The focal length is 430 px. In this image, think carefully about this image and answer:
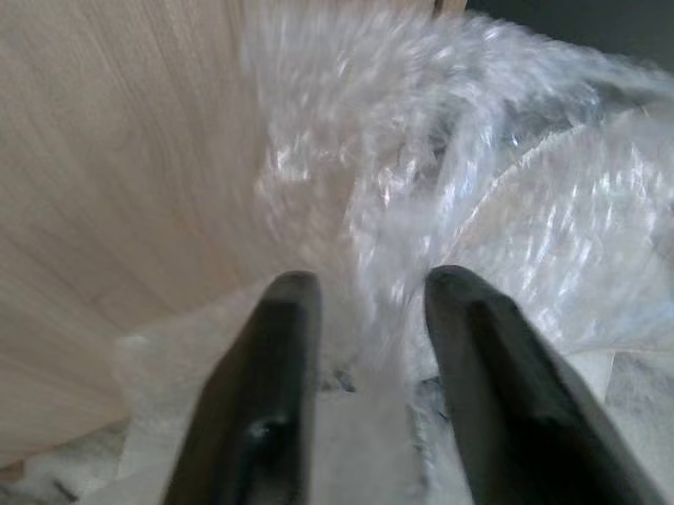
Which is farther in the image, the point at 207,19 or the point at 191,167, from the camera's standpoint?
the point at 191,167

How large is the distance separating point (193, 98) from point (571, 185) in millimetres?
157

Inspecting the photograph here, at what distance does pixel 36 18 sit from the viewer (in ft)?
0.48

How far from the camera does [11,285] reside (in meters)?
0.25

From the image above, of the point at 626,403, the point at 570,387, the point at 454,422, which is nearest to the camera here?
the point at 570,387

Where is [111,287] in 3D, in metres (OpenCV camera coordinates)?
(-0.159, 0.025, 0.293)

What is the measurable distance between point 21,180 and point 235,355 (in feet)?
0.62

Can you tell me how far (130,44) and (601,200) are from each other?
0.18 metres

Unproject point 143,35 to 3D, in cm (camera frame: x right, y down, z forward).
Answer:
(-7.6, -8.4, 16.4)

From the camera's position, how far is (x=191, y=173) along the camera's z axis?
22.7cm

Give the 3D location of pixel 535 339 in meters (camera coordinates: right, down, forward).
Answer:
(0.030, 0.014, 0.067)

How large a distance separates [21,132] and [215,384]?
0.572 ft

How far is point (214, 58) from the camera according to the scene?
17.7cm

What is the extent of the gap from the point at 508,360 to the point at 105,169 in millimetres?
209

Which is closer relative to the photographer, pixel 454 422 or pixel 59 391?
pixel 454 422

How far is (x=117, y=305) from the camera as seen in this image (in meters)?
0.32

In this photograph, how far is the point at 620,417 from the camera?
71.6 centimetres

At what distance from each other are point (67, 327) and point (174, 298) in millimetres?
76

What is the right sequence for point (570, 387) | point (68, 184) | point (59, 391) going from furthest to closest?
1. point (59, 391)
2. point (68, 184)
3. point (570, 387)

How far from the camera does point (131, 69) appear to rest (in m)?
0.17

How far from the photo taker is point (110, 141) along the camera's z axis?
0.643ft

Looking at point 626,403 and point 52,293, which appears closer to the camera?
point 52,293

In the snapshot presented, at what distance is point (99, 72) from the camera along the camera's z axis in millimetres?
169
